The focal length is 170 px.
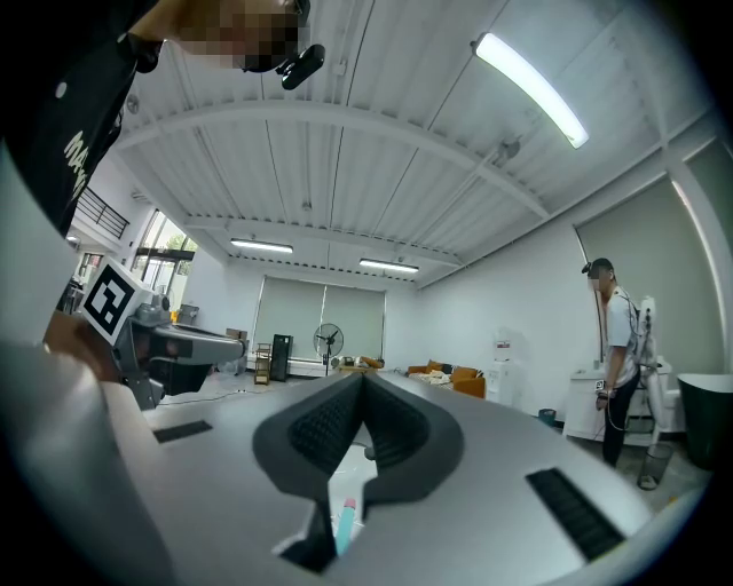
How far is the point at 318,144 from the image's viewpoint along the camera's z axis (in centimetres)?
133.3

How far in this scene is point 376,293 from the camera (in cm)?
493.5

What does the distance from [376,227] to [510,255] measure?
2.24 m

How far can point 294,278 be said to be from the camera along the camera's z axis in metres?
4.45

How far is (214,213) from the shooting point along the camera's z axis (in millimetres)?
2233

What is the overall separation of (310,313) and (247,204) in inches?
115.02

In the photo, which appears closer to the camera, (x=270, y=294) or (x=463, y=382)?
(x=463, y=382)

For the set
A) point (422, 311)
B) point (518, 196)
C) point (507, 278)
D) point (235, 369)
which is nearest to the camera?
point (518, 196)

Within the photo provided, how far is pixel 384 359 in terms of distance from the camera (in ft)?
14.14

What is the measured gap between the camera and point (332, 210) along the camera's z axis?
7.579 ft

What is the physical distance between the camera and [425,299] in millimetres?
4631

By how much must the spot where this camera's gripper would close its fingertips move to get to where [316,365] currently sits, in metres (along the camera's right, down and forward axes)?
(-1.193, 1.738, 3.688)

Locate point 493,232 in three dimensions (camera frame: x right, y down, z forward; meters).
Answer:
(2.047, -0.930, 2.389)

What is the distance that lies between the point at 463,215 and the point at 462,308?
1908 millimetres

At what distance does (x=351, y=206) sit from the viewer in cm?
222.5

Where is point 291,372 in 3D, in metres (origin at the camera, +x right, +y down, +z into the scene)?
(-1.783, 1.943, 3.637)

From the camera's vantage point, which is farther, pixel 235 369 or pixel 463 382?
pixel 235 369

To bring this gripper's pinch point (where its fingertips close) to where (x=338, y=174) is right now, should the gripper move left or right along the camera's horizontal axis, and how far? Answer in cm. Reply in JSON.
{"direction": "left", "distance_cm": 31.8}

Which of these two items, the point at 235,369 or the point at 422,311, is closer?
the point at 235,369

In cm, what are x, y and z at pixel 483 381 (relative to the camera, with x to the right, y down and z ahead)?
(202.3, 160.4, 247.1)

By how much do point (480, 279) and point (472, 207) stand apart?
4.850 ft

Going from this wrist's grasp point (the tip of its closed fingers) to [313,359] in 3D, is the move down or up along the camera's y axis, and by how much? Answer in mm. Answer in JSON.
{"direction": "down", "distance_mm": 1686}

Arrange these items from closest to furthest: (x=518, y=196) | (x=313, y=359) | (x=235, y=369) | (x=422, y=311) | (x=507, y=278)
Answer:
(x=518, y=196) < (x=507, y=278) < (x=235, y=369) < (x=313, y=359) < (x=422, y=311)

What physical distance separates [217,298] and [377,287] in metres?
4.41

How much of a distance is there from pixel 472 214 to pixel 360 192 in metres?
1.57

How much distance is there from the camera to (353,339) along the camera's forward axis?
442.3cm

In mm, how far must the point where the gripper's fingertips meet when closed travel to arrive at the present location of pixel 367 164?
1995
